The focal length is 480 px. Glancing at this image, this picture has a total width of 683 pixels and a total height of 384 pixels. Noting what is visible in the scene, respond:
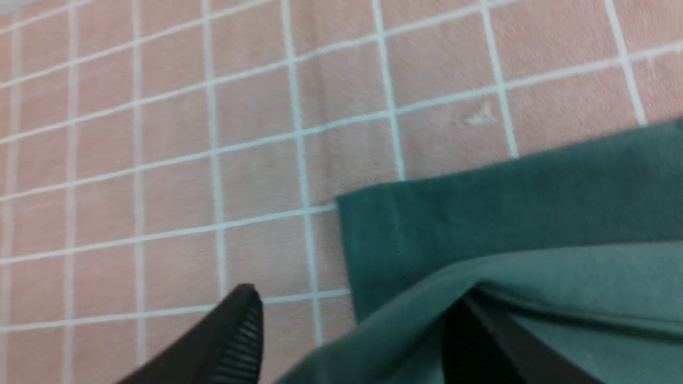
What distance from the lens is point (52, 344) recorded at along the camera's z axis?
262 millimetres

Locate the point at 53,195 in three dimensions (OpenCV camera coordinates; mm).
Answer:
(-171, -2, 285)

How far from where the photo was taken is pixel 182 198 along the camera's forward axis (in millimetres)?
254

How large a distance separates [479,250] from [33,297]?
0.25m

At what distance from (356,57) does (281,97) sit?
0.04m

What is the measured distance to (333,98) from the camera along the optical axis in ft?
0.77

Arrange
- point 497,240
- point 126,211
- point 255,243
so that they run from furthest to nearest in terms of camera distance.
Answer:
point 126,211 → point 255,243 → point 497,240

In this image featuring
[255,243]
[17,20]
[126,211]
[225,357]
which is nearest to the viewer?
[225,357]

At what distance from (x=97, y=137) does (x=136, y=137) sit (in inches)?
1.13

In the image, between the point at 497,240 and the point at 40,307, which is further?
the point at 40,307

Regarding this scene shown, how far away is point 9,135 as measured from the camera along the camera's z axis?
1.014 feet

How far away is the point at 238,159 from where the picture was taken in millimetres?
247

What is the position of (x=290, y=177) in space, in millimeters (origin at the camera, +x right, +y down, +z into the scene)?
(-26, -10, 235)

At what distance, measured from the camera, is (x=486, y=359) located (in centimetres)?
9.0

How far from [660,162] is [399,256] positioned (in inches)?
4.07

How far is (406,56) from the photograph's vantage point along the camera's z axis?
0.23m

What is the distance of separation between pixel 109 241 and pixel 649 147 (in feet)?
0.85

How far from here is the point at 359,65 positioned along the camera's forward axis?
233mm

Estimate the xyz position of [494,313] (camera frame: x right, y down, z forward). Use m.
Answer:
(0.031, 0.023, 0.098)

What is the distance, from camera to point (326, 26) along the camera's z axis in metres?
0.24

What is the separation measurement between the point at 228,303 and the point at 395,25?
0.570 ft

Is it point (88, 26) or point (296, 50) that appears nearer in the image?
point (296, 50)

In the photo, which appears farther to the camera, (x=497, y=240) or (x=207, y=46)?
(x=207, y=46)
